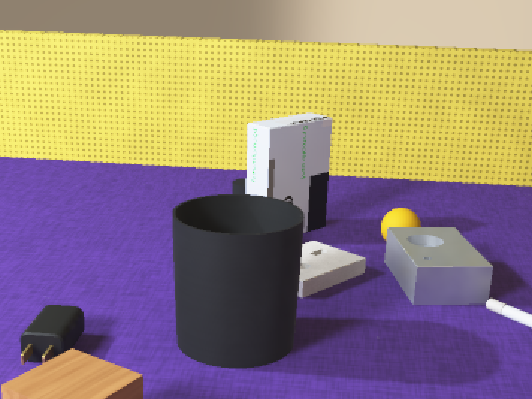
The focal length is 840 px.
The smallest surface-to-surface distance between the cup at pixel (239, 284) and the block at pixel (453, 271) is 0.10 metres.
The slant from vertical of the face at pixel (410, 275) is 1°.
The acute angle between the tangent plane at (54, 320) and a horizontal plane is 1°.
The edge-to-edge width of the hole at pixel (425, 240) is 0.03 metres.
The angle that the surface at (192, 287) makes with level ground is 88°.
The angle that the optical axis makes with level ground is 17°.
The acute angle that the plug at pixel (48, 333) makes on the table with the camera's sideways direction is 85°.
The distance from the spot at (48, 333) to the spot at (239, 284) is 0.12 metres.
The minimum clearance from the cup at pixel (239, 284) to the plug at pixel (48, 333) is 0.06 metres.
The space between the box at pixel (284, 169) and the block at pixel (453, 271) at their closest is 0.09 metres.
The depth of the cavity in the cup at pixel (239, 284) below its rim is 0.08 metres.
